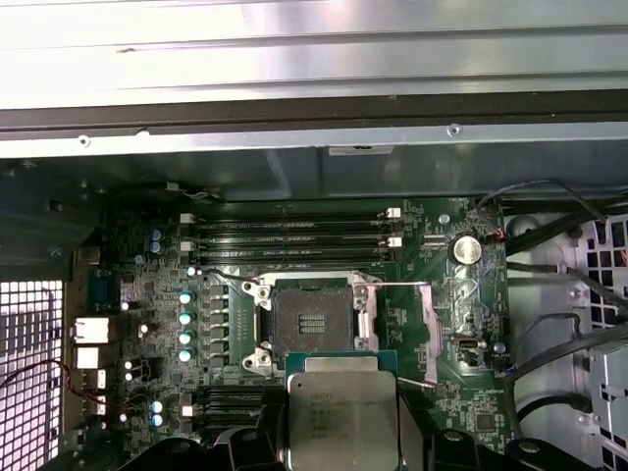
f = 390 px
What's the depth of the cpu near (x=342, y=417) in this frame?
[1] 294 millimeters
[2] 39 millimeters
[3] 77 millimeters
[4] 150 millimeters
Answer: 4
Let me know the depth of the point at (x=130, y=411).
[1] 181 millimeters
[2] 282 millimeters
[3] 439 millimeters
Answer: 2
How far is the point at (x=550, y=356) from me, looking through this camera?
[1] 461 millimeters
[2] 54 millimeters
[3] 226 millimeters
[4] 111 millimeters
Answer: 3
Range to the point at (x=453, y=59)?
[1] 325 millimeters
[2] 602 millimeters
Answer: 1
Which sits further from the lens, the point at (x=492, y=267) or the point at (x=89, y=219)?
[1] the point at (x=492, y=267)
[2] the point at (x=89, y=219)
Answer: 1
